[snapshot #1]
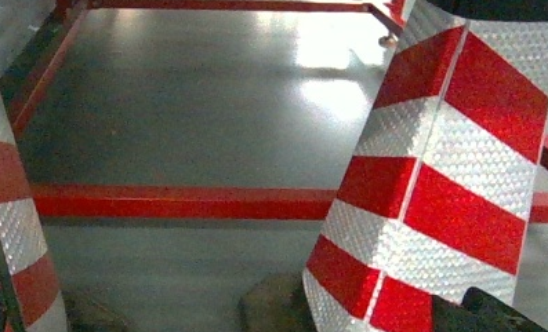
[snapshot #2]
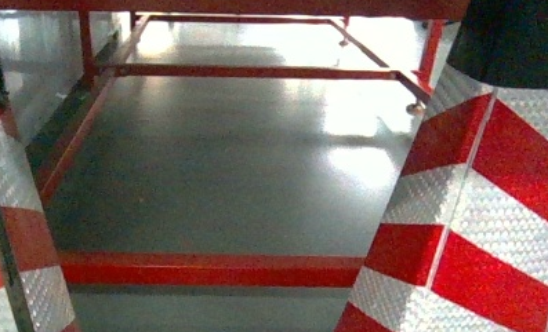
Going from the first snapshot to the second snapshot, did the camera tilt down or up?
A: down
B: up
B: up
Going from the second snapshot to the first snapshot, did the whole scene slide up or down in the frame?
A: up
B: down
A: up
